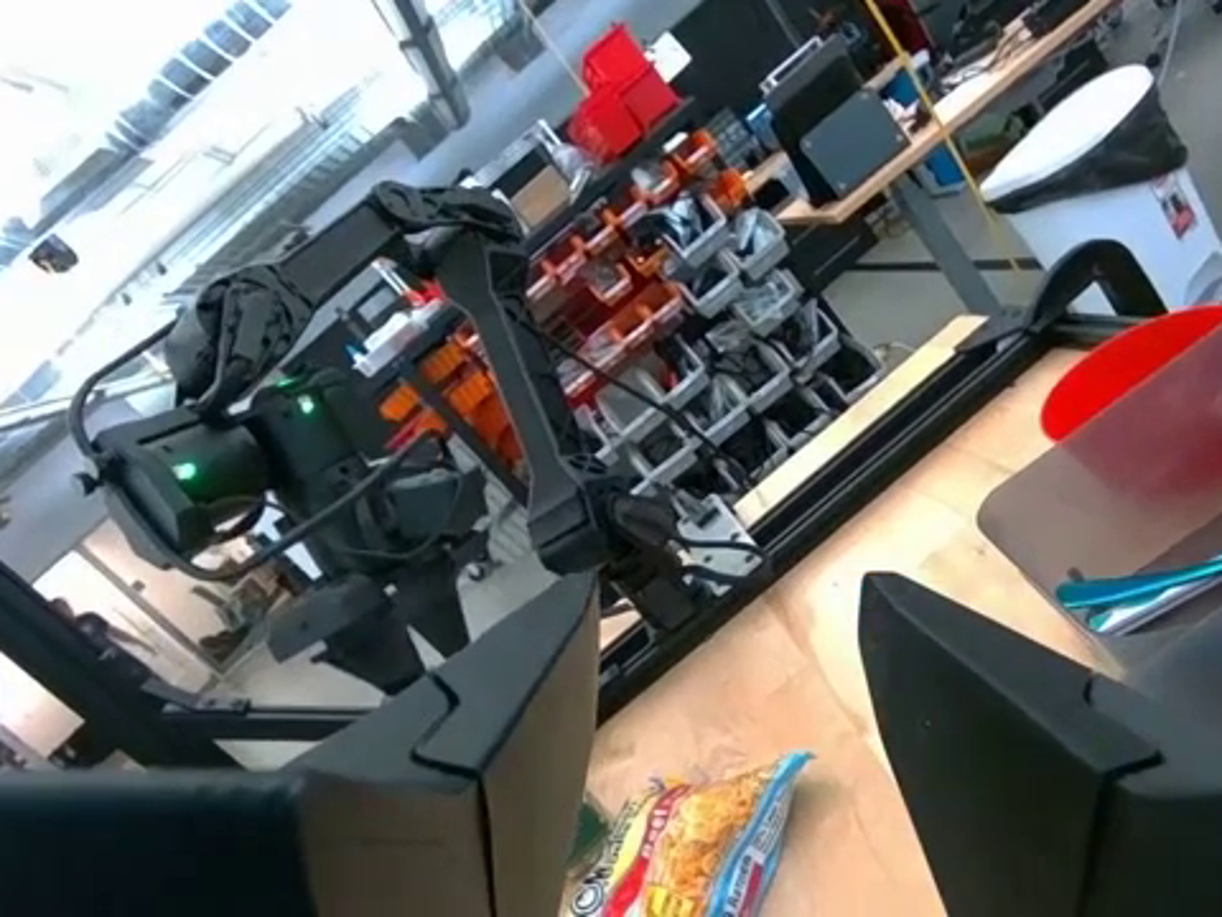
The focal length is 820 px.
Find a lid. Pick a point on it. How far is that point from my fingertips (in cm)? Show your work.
Where the fingertips would meet: pixel (728, 604), depth: about 10.9 cm
Lid: pixel (1093, 110), depth: about 193.4 cm
Forward = object depth - fingertip depth = 193.4 - 10.9 = 182.5 cm
Right of the fingertips: about 104.5 cm
Down from the fingertips: about -85.7 cm
Distance = sqrt(forward^2 + right^2 + down^2) = sqrt(182.5^2 + 104.5^2 + (-85.7)^2) = 227.1 cm
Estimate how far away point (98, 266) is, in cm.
415.7
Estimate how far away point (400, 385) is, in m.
2.615
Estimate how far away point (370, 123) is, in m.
4.422
